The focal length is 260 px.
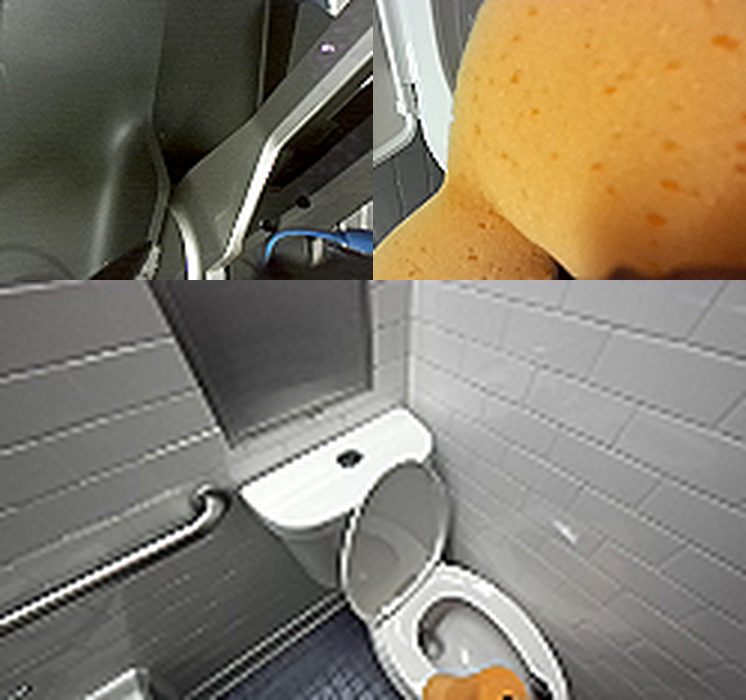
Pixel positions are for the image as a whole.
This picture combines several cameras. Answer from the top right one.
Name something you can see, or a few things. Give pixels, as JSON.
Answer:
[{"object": "sponge", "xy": [615, 135]}]

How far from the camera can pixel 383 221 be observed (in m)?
0.626

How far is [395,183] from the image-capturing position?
0.622m

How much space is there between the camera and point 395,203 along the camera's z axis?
0.636 m

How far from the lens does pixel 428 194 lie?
2.302ft

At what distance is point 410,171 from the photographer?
641 mm

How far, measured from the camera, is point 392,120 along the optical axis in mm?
333
